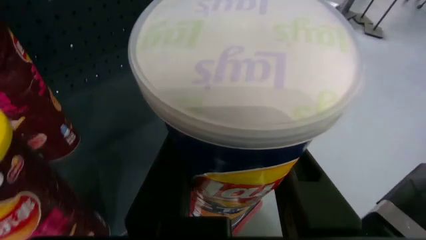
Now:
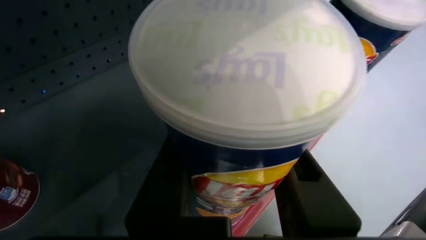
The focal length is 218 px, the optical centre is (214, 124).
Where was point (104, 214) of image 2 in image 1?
[124, 156]
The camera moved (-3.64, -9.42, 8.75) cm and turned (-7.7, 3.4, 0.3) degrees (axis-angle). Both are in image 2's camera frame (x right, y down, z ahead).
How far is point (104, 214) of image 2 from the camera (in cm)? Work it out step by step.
In image 1: (124, 156)
Lens distortion: small
With the camera's turn undone = (124, 156) rotated by (7.7, -3.4, -0.3) degrees = (110, 127)
Shift in y = 127 − 214 = -87 px
Pixels from centre = 127 − 124 = 3 px
Depth = (focal length × move down − pixels from centre × move ahead) / shift = (218 × (-9.42) − 3 × 8.75) / (-87) = (-2053.56 − 26.25) / (-87) = -2079.81 / (-87) = 23.9 cm
